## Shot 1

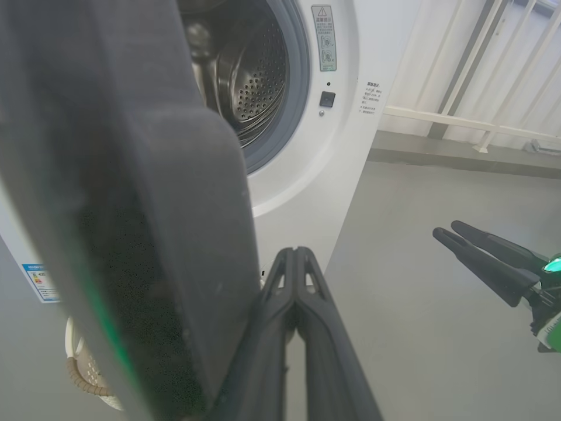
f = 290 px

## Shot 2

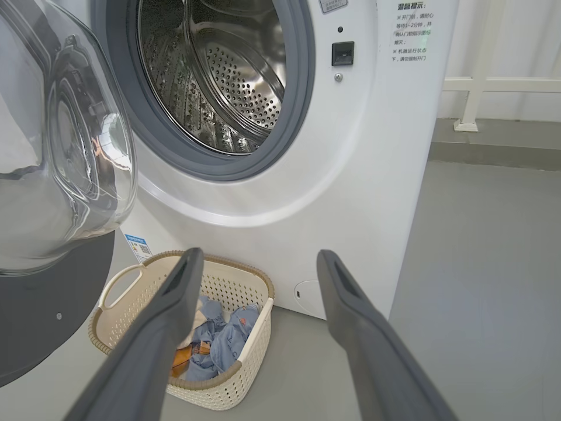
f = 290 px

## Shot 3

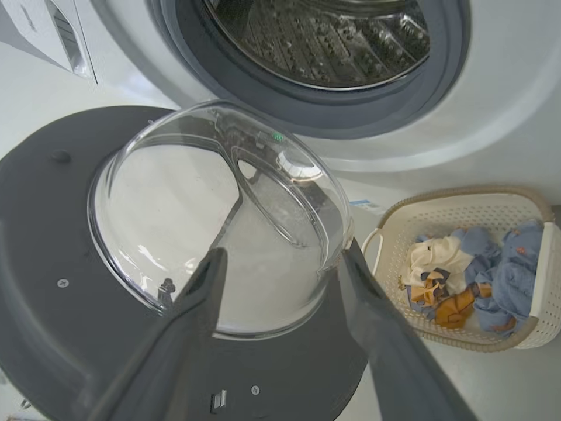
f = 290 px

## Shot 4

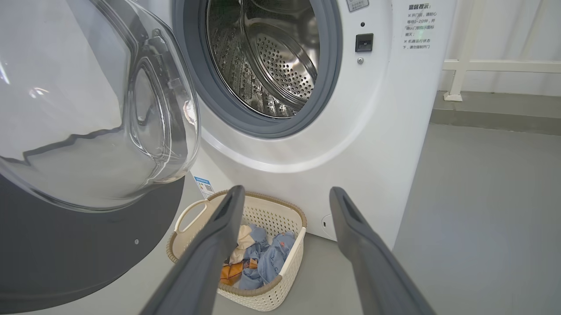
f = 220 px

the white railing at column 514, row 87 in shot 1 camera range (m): 1.24
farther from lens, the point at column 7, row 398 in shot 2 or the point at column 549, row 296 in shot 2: point at column 549, row 296 in shot 2
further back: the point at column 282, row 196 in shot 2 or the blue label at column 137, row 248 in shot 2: blue label at column 137, row 248 in shot 2
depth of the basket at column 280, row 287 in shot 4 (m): 0.37
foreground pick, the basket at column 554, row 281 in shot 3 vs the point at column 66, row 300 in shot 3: point at column 66, row 300 in shot 3
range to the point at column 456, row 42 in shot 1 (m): 1.22
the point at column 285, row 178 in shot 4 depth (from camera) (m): 0.47
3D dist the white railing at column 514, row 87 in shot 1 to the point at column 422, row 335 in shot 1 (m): 1.29
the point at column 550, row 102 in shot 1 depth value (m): 1.31
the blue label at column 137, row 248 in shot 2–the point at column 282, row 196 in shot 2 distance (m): 0.41
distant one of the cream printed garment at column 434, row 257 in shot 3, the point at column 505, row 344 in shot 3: cream printed garment at column 434, row 257 in shot 3
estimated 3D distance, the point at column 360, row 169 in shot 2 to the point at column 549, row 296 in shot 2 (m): 0.51
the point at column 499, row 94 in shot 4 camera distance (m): 0.93
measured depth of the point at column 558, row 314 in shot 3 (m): 0.34
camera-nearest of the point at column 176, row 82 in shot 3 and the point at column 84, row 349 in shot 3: point at column 84, row 349 in shot 3
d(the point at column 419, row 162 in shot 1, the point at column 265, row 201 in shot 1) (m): 1.20
